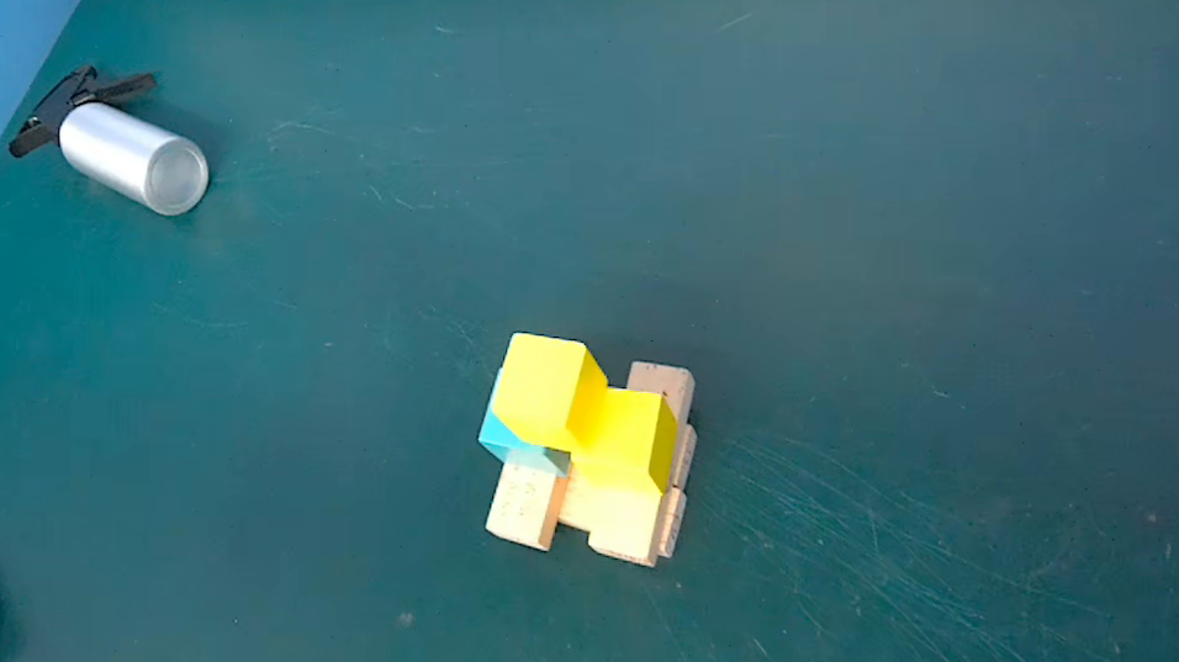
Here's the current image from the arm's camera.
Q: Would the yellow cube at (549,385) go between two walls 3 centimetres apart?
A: No.
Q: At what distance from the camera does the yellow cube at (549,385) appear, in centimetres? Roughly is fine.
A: 30
